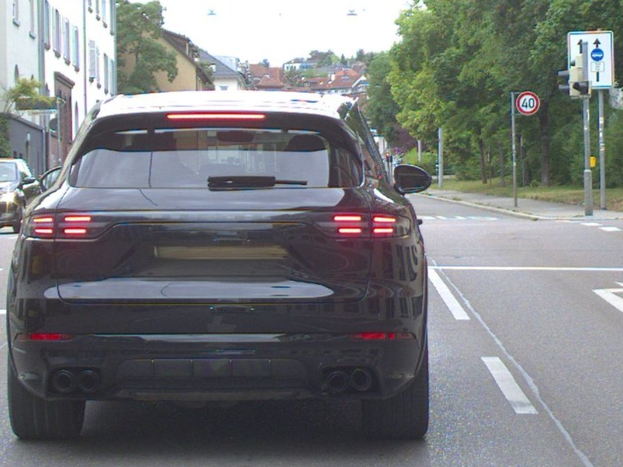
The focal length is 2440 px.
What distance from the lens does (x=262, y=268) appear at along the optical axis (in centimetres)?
1065

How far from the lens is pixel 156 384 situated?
34.8 ft

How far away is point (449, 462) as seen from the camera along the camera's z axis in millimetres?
11135

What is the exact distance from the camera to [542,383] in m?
14.4

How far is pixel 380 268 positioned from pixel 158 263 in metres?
0.98

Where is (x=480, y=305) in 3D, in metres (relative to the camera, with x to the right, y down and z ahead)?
(1.42, 0.60, 20.51)

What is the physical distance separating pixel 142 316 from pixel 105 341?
0.19 meters

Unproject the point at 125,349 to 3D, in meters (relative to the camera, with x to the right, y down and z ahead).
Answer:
(-0.81, 0.51, 10.70)

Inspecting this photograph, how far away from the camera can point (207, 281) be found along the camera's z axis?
10602mm

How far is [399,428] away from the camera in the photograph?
36.8 ft

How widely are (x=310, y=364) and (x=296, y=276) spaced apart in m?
0.39

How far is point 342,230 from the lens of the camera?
35.1 ft

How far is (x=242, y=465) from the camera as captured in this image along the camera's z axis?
430 inches

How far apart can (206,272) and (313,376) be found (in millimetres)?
646

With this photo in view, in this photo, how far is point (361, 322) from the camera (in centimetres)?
1063

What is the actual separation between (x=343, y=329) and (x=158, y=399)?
34.5 inches

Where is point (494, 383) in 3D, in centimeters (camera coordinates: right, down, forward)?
(107, 88, 1435)

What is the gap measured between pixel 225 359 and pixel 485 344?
21.7ft
